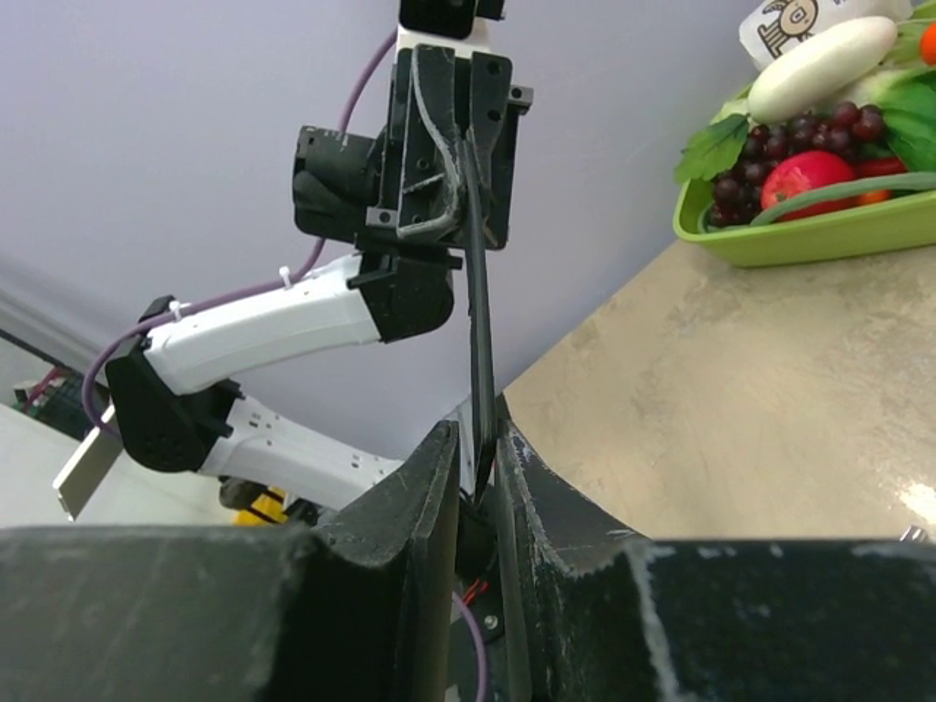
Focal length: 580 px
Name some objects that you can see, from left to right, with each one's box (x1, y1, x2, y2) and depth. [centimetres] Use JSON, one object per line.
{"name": "small metal object", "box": [51, 405, 123, 521], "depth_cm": 98.4}
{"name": "small metal object", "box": [366, 208, 398, 230], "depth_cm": 31.1}
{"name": "green leaf", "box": [674, 114, 749, 183], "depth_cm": 60.7}
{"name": "green plastic basket", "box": [674, 181, 936, 268], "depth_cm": 47.8}
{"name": "purple grape bunch", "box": [709, 102, 886, 228], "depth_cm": 59.3}
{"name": "white eggplant", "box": [747, 18, 898, 124], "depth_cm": 54.3}
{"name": "red apple", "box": [762, 151, 857, 221], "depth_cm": 52.1}

